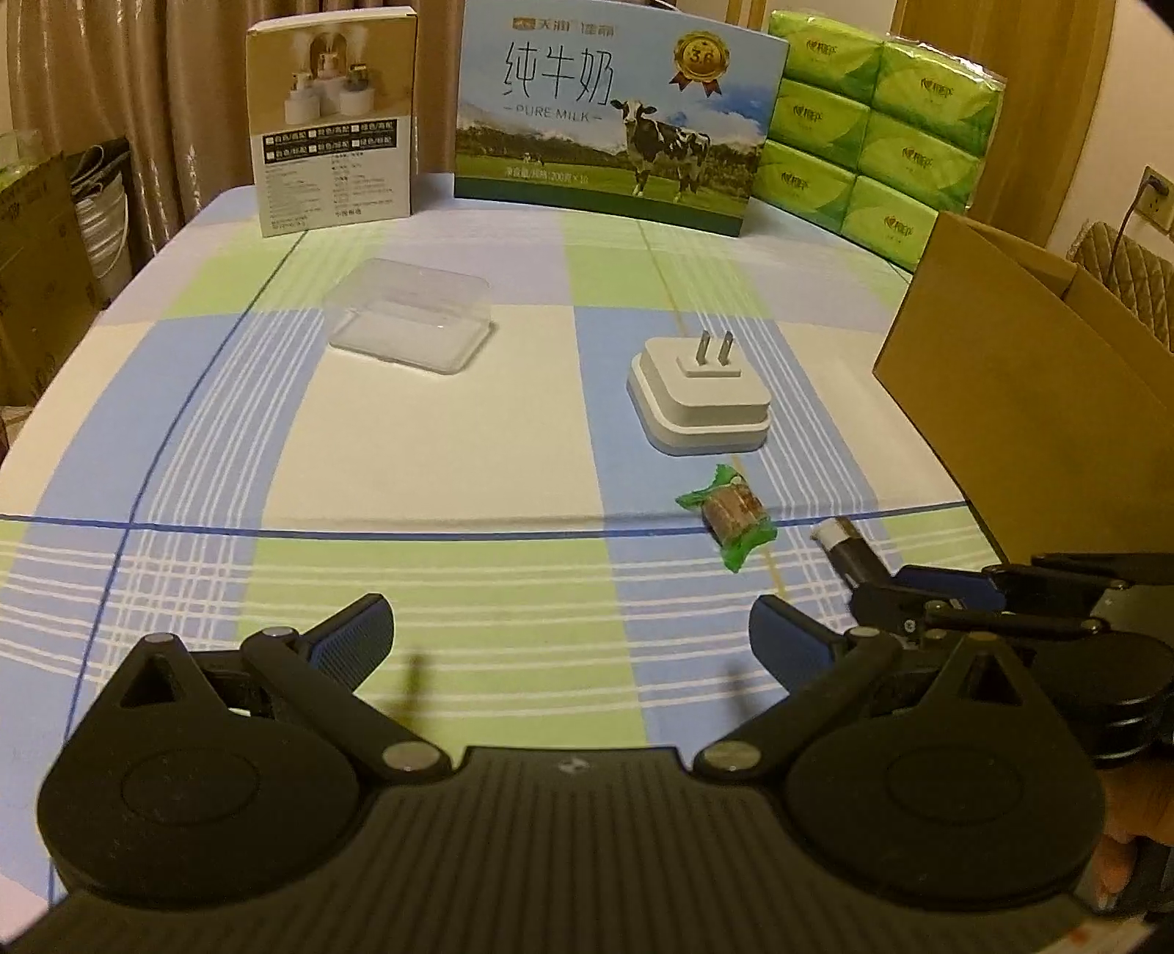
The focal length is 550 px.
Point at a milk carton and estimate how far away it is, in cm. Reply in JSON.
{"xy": [617, 118], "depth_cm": 38.7}
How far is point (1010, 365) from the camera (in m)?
0.214
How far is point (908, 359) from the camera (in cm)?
29.3
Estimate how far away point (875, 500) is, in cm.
24.8
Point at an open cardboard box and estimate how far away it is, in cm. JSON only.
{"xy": [1028, 382], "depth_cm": 20.3}
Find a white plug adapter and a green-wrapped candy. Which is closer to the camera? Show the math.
White plug adapter: pixel (701, 393), depth ~ 24.3 cm
Green-wrapped candy: pixel (727, 518), depth ~ 21.7 cm
Depths: 21.7 < 24.3
Closer: green-wrapped candy
